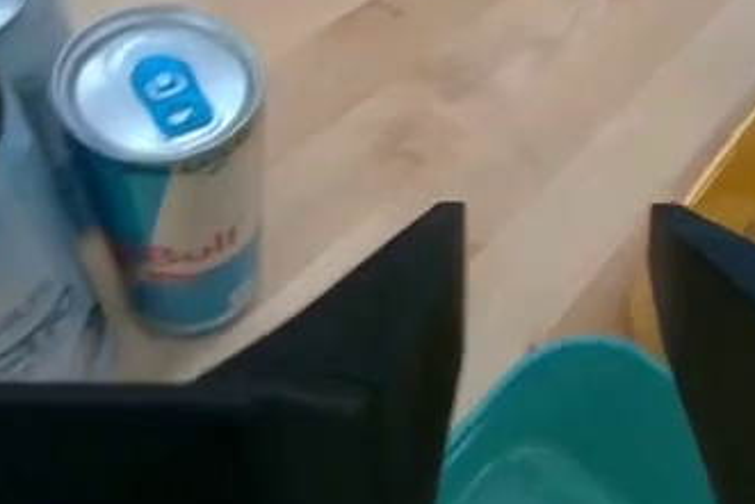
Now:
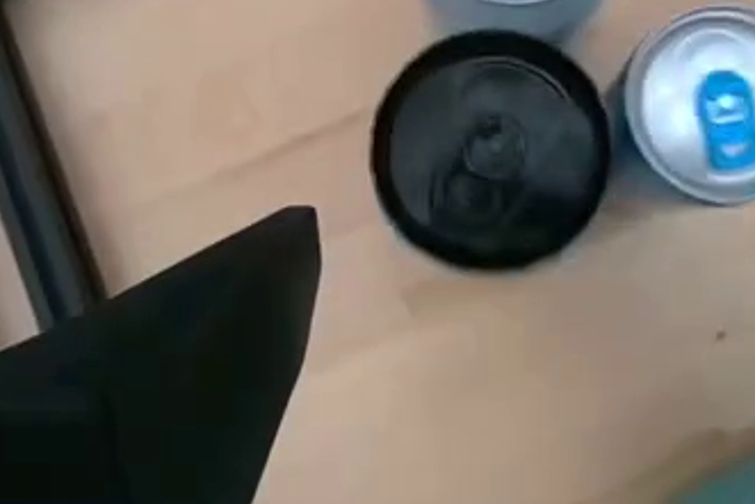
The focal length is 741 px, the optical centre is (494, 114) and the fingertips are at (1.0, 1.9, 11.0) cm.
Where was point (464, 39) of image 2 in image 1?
out of view
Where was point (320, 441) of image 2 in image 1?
out of view
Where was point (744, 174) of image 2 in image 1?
[198, 135]
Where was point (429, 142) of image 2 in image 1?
out of view
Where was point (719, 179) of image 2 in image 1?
[173, 143]
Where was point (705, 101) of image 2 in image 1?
[142, 83]
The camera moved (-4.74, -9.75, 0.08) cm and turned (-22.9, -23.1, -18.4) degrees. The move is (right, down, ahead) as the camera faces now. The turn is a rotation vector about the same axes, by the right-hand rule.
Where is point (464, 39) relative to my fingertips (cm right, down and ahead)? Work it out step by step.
In image 1: out of view, so can't triangulate
Depth by eye ≈ 16.5 cm
Right of the camera = (x - centre x) · depth / focal length = (464 - 494) · 16.5 / 741 = -0.7 cm
Down from the camera = (y - centre y) · depth / focal length = (39 - 114) · 16.5 / 741 = -1.7 cm
Offset = (right, down, depth) - fingertips = (-0.7, -1.7, 16.5) - (1.0, 1.9, 11.0) = (-1.7, -3.6, 5.5) cm
Between the fingers? no
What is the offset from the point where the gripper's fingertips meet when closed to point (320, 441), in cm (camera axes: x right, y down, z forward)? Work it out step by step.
In image 1: out of view, so can't triangulate
Depth by eye ≈ 29.7 cm
Right of the camera = (x - centre x) · depth / focal length = (320 - 494) · 29.7 / 741 = -7.0 cm
Down from the camera = (y - centre y) · depth / focal length = (441 - 114) · 29.7 / 741 = 13.1 cm
Offset = (right, down, depth) - fingertips = (-7.0, 13.1, 29.7) - (1.0, 1.9, 11.0) = (-8.0, 11.2, 18.7) cm
Between the fingers? no
